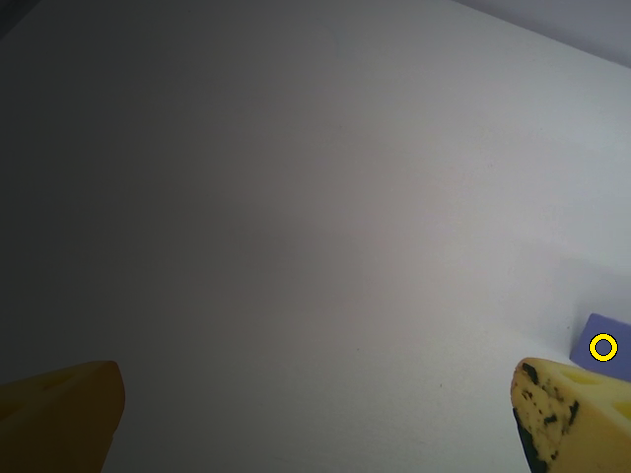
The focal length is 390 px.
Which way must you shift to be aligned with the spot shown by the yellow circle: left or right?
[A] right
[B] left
A
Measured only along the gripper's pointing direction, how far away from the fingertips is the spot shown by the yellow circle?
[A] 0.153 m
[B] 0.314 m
A
